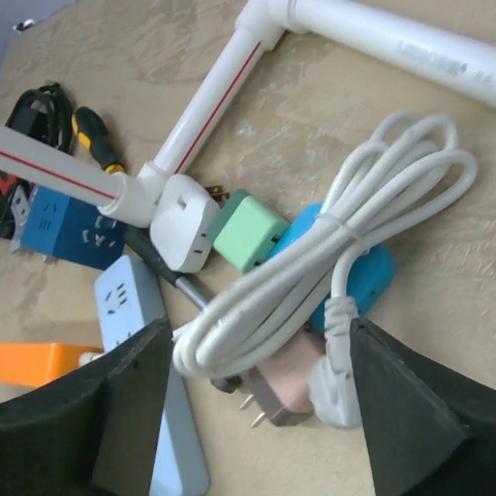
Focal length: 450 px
Scanning the photo from the right edge inward, does the blue plug at pixel column 370, row 276 show up earlier than the white plug at pixel column 187, row 209?
Answer: yes
If the socket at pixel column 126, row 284 were turned to face toward the blue plug at pixel column 370, row 276, which way would it face in the image, right or left?
Answer: right
Which half of the photo should I crop off to keep the socket, right or left?
Answer: right
Using the usual image convention with the origin at the top-left corner, which has a greater row index: the socket or the white plug at pixel column 187, row 209?
Answer: the socket
